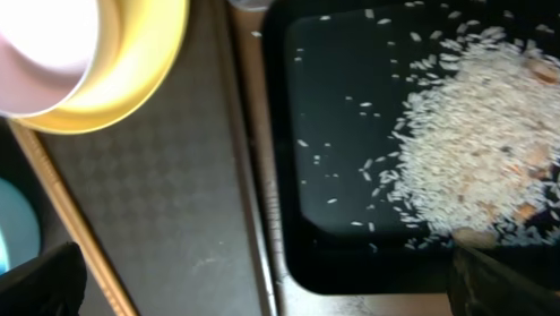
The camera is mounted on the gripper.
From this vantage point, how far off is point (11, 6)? 25.2 cm.
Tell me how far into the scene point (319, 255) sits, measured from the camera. 27.4 cm.
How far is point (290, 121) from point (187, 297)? 16.4 cm.
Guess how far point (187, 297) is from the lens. 29.5 cm.
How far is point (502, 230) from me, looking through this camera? 25.7 cm.
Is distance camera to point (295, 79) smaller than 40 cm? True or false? True.
